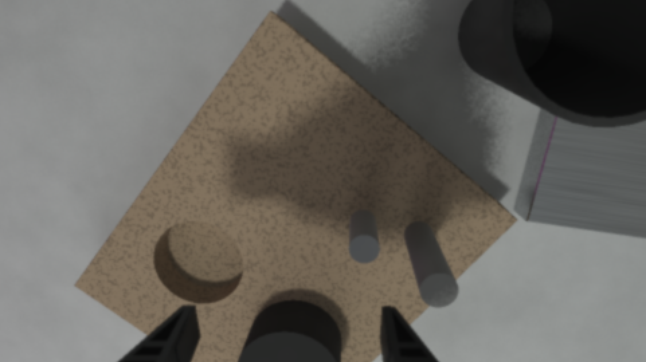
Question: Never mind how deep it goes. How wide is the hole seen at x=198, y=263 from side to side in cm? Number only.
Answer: 4.9

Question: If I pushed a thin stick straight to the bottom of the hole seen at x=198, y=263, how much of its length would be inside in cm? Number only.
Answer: 1.8

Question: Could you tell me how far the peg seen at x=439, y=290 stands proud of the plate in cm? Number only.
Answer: 5.6

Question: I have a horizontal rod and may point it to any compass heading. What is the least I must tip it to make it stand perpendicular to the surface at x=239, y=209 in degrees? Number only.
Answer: 90

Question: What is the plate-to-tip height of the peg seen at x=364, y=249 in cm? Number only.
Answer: 3.4

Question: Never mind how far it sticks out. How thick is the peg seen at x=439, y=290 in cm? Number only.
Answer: 1.5

